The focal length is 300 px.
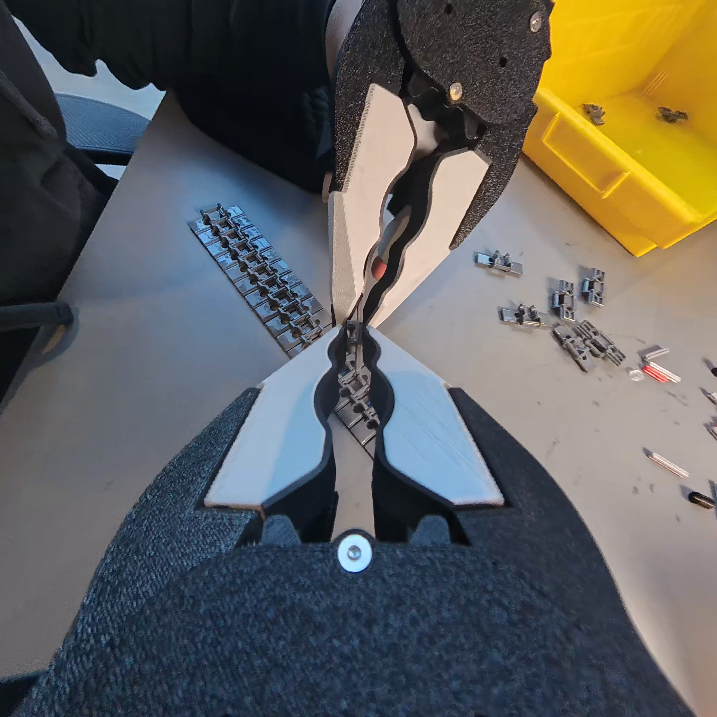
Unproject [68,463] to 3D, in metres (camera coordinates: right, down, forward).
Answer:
(-0.143, 0.052, 0.149)

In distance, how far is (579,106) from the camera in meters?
0.354

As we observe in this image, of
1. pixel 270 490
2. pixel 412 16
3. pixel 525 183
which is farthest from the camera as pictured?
pixel 525 183

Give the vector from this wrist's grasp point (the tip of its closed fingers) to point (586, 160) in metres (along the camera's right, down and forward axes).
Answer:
(0.190, -0.150, 0.098)

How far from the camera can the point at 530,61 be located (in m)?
0.127

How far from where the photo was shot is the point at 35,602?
5.02 inches

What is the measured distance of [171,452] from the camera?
0.157 m

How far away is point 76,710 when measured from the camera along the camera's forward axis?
3.7cm

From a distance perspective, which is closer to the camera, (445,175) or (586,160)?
(445,175)

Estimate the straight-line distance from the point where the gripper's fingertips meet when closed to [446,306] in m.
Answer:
0.096

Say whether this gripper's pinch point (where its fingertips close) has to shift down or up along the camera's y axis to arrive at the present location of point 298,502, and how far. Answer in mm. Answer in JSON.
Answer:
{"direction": "down", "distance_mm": 47}

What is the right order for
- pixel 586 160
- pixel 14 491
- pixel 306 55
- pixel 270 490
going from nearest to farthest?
pixel 270 490, pixel 14 491, pixel 306 55, pixel 586 160

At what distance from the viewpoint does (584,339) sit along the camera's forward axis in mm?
221

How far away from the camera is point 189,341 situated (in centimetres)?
18.2

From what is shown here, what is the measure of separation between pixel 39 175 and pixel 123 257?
0.052 m

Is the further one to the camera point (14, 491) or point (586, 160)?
point (586, 160)

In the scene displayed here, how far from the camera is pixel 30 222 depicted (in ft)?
0.535

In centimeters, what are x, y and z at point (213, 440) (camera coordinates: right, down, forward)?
(-3.7, 2.1, 7.7)

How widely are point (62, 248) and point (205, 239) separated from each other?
0.263 ft

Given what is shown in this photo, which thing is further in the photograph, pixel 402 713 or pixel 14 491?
pixel 14 491

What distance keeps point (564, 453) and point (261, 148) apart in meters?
0.308

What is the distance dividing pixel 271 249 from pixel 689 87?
542 mm

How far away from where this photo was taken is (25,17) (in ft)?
0.676

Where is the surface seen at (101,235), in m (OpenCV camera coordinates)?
(-0.172, -0.082, 0.200)

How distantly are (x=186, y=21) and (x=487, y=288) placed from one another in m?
0.295

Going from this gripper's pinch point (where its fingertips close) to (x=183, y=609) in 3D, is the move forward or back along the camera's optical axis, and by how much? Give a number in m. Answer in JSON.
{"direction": "back", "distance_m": 0.108}

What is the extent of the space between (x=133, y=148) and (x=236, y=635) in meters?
0.447
